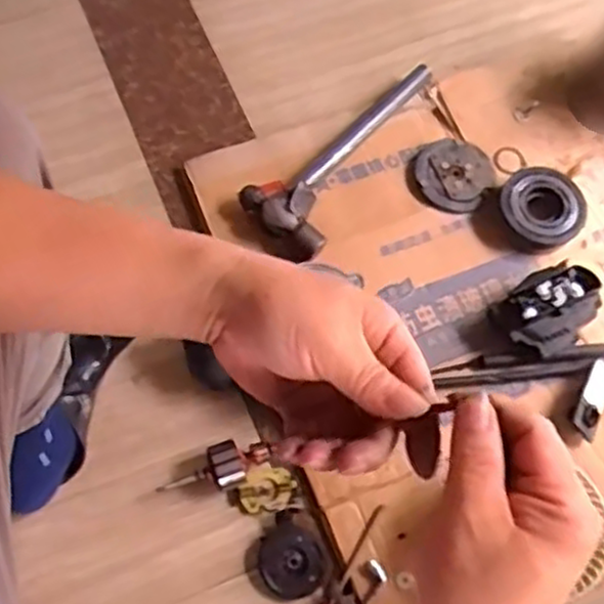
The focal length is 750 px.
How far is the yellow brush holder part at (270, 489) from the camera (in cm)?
81.7
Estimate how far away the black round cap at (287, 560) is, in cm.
78.4
